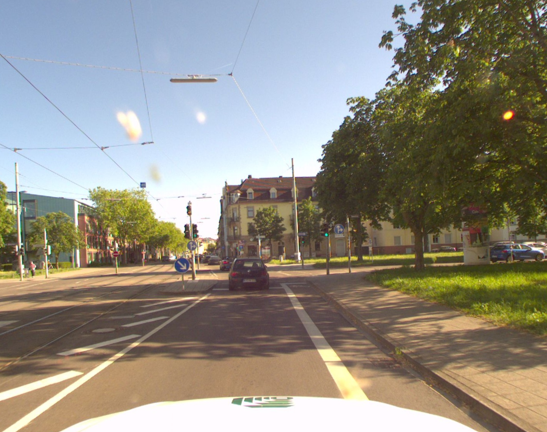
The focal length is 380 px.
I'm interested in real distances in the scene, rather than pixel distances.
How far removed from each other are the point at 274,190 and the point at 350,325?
2690 inches

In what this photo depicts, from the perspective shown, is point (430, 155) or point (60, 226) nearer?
point (430, 155)

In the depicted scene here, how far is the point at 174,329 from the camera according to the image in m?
7.46

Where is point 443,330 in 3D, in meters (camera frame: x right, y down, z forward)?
(2.90, 1.95, 6.47)

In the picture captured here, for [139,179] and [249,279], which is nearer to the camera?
[249,279]

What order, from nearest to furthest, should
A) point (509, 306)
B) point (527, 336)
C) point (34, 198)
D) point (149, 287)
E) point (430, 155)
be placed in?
point (527, 336), point (509, 306), point (430, 155), point (149, 287), point (34, 198)

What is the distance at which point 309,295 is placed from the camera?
43.6ft

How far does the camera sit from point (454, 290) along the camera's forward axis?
1020 cm

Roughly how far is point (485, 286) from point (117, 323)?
1026cm

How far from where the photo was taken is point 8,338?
693 cm

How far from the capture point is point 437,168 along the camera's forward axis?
11.1 metres

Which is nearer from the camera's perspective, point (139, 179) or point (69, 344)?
point (69, 344)

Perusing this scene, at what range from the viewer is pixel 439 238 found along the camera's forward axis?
78871 mm

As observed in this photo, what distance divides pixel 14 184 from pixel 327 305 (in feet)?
129

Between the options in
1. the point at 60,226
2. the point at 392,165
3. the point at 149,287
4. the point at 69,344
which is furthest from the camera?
the point at 60,226

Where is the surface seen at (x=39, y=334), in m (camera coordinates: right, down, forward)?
(-4.80, 2.39, 7.29)

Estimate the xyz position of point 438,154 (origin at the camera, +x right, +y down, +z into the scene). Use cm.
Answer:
(374, -134, 899)

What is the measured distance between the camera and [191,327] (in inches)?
301

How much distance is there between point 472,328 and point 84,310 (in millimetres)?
9935

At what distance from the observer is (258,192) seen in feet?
250

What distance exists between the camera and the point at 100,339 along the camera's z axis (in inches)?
259

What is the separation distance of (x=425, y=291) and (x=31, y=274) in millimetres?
38415

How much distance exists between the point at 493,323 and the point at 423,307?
7.13 ft
